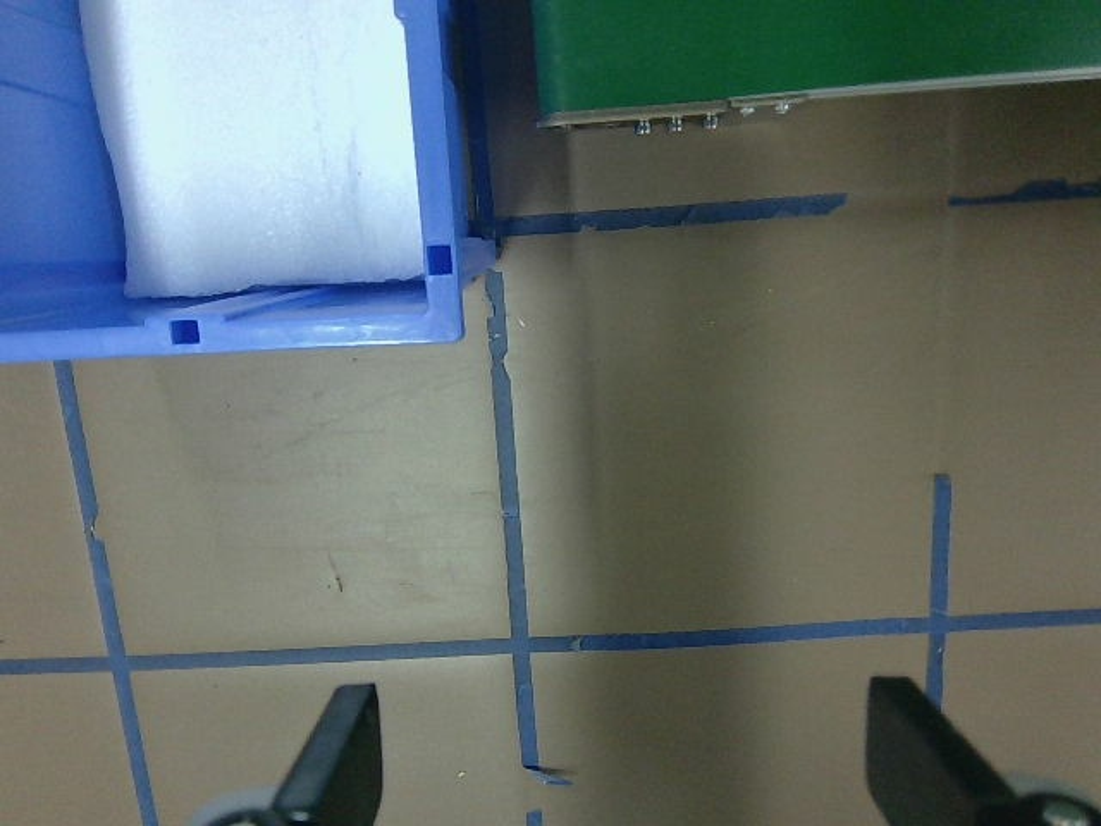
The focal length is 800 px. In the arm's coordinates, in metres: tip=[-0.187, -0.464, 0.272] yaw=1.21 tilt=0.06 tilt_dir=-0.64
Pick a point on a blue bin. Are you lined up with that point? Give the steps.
Blue bin: pixel (66, 308)
Going straight down, the gripper lands at: (589, 432)
Gap right in the picture ≈ -0.235 m
Gap up in the picture ≈ 0.076 m
Picture right, in the arm's axes = (cos(yaw), sin(yaw)) = (cos(1.21), sin(1.21)) = (0.353, 0.936)
Picture up, in the arm's axes = (-sin(yaw), cos(yaw)) = (-0.936, 0.353)
Move = gap right · picture right + gap up · picture up = -0.235 · (0.353, 0.936) + 0.076 · (-0.936, 0.353) = (-0.154, -0.193) m
Target = tip + move = (-0.187, -0.464) + (-0.154, -0.193) = (-0.341, -0.657) m
Length of the move = √((-0.154)² + (-0.193)²) = 0.247 m
Lined up (within 0.02 m)? 0.247 ≥ 0.02, so no
